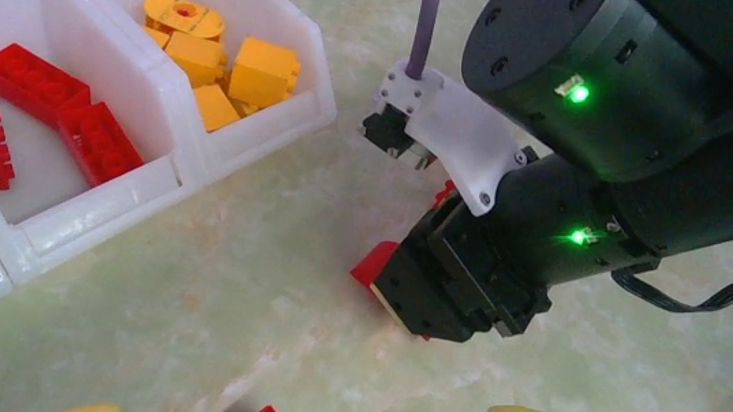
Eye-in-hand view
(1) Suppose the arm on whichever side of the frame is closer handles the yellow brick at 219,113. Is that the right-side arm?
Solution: no
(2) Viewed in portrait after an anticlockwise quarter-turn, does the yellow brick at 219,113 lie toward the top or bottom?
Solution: bottom
